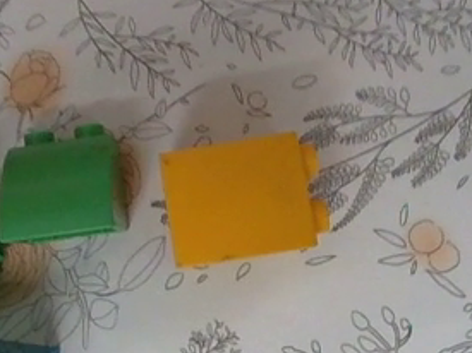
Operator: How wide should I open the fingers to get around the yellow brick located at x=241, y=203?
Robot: Around 3.7 centimeters across.
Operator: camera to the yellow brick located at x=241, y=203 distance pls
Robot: Roughly 18.0 centimeters.
